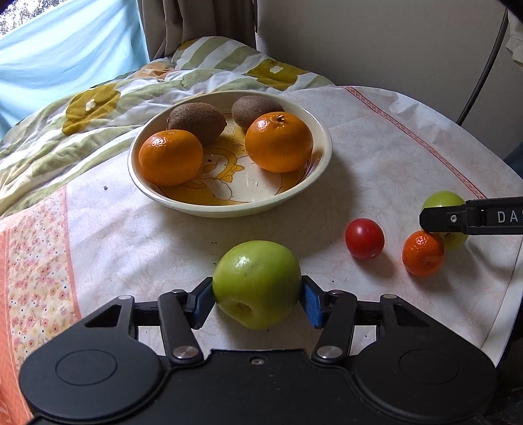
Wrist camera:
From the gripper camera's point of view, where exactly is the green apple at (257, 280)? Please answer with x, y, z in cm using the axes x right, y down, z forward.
(0.0, 2.7, 12.0)
